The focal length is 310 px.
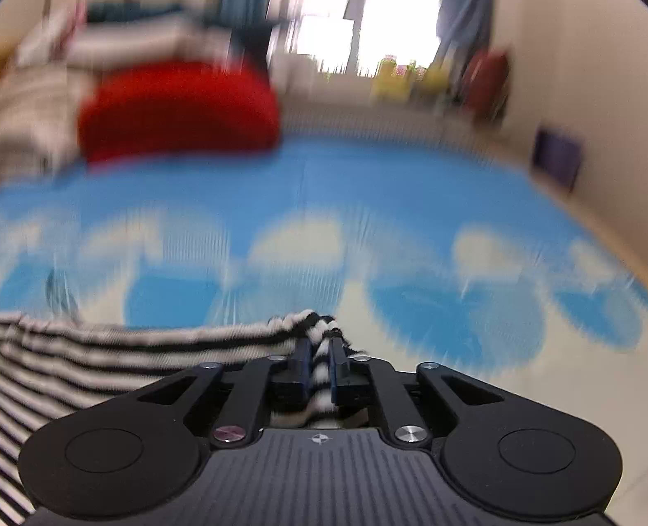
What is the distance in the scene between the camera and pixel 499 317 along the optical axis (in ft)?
1.087

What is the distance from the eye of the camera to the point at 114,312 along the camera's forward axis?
0.952ft

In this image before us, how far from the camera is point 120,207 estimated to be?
494 millimetres

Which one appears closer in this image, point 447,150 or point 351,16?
point 447,150

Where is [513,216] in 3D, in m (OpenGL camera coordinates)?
(0.428, 0.109, -0.601)

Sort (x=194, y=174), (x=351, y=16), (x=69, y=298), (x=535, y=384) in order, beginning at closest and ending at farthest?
(x=535, y=384) → (x=69, y=298) → (x=194, y=174) → (x=351, y=16)

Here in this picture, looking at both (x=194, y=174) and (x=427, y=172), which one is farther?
(x=427, y=172)

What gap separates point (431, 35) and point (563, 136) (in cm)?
107.1

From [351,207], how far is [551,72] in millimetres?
1307

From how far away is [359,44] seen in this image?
168.5 cm

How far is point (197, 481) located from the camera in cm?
4.0

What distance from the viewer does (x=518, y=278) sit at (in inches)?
15.93

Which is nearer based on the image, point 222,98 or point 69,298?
point 69,298

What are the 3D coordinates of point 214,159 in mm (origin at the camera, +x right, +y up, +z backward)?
(-280, 267, -729)

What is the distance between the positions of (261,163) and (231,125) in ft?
0.414

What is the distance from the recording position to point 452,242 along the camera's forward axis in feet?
1.550

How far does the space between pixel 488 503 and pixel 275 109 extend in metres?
0.870

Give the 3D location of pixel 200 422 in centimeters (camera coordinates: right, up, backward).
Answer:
(-3.1, -3.9, -6.4)

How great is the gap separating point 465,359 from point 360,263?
0.185 meters

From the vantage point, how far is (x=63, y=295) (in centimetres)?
29.5

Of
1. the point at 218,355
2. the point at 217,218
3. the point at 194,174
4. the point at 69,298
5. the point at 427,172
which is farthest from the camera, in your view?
the point at 427,172

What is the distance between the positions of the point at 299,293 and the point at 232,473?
30.3 centimetres

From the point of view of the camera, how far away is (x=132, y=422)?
0.052m
